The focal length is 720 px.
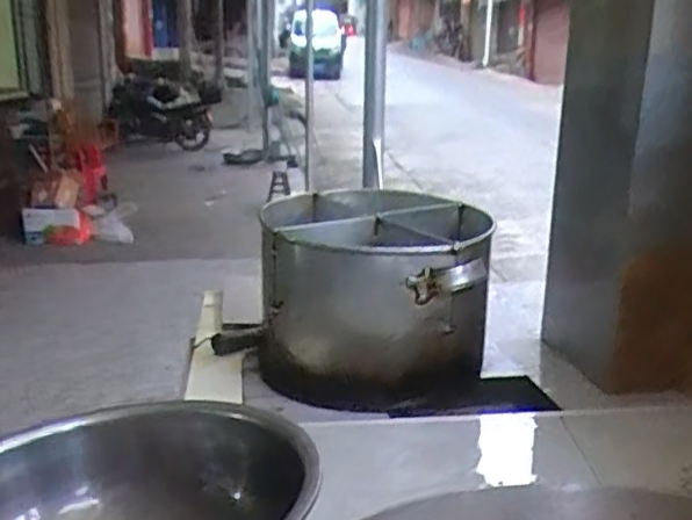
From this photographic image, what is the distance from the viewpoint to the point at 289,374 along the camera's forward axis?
116.9 centimetres

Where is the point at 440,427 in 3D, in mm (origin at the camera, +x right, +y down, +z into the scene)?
(128, 228, 976)

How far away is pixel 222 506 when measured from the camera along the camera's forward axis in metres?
0.70

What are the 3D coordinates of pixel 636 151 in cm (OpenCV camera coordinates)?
(44.9, -16.8, 111.0)

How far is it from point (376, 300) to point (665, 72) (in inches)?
21.82

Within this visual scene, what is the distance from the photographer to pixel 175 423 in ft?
2.44

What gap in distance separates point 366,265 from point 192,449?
0.41 metres

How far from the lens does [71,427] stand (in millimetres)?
733

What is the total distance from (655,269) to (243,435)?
29.59 inches

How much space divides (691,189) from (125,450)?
89.1 cm

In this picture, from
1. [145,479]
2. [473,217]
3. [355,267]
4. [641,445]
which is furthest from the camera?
[473,217]

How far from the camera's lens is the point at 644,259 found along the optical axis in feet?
3.81

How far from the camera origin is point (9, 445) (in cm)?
69.6

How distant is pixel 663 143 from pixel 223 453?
0.81 m

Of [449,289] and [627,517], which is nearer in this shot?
[627,517]

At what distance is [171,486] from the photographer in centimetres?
72.7

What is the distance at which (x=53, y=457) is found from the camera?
28.47 inches

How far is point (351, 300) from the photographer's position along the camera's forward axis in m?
1.08

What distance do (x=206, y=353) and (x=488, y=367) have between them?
19.83 inches

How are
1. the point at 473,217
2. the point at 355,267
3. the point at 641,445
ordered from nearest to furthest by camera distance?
the point at 641,445 < the point at 355,267 < the point at 473,217

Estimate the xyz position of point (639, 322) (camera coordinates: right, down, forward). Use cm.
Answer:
(47.6, 10.1, 116.8)

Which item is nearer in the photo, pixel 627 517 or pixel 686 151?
pixel 627 517

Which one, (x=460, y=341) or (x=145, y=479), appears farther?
(x=460, y=341)
